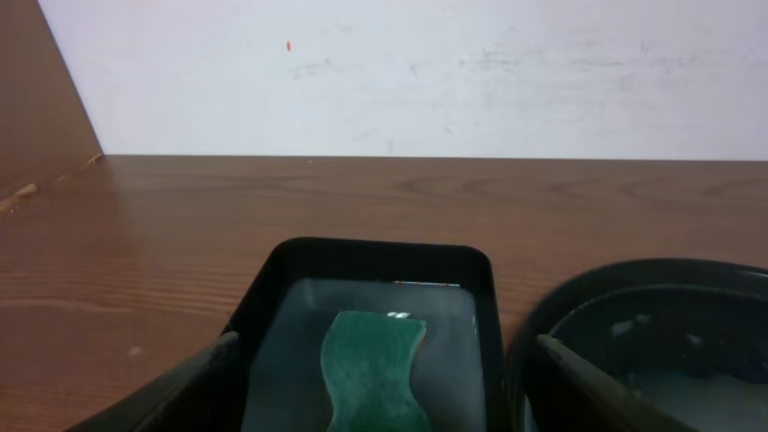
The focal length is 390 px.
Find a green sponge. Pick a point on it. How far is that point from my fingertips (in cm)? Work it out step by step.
Where the fingertips would meet: at (382, 354), depth ≈ 9.5 cm
Green sponge: at (373, 359), depth ≈ 25.4 cm
Ahead = object depth − fingertip depth = 25.4 − 9.5 = 15.9 cm
Right of the fingertips ≈ -0.8 cm
Down from the fingertips ≈ 5.9 cm
Distance = √(ahead² + right² + down²) = √(15.9² + (-0.8)² + 5.9²) = 17.0 cm
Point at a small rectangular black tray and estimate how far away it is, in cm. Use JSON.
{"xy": [270, 276], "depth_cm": 32.9}
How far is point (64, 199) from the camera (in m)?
0.53
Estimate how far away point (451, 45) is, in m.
0.52
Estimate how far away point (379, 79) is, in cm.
54.9
